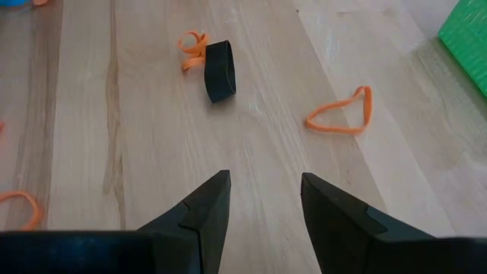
If the left and right halves of the photo were swapped, would the orange strip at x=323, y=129 end up in the right half? Answer: No.
Suppose you stand behind the camera facing the same way. Which shoulder, right or left, is the green basket at x=462, y=33 farther from? Answer: Left.
